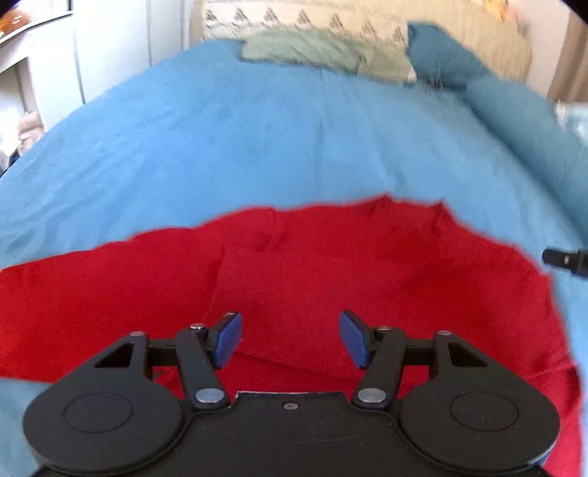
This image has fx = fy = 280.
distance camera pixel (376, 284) Approximately 22.7 cm.
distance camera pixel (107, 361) Approximately 7.3 cm.
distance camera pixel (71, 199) Approximately 25.7 cm.
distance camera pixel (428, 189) Approximately 34.6 cm.
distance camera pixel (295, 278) Approximately 22.2 cm.
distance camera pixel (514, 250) Approximately 28.1 cm.
